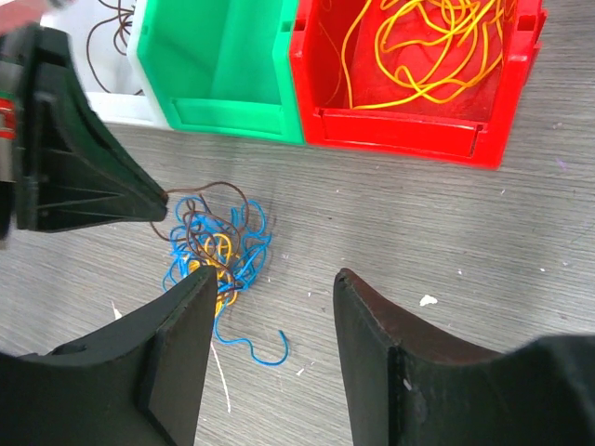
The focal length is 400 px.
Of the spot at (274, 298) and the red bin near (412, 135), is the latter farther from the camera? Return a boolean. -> False
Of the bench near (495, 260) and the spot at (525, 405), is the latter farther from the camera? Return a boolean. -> False
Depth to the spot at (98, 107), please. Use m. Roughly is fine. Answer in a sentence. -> The spot at (98, 107) appears at a camera distance of 0.35 metres.
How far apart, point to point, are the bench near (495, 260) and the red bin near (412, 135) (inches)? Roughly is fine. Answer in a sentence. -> Taking depth into account, the bench near (495, 260) and the red bin near (412, 135) are 4 inches apart.
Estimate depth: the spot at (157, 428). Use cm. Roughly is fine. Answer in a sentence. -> The spot at (157, 428) appears at a camera distance of 8 centimetres.
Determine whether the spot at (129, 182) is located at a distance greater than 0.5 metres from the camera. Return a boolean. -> False
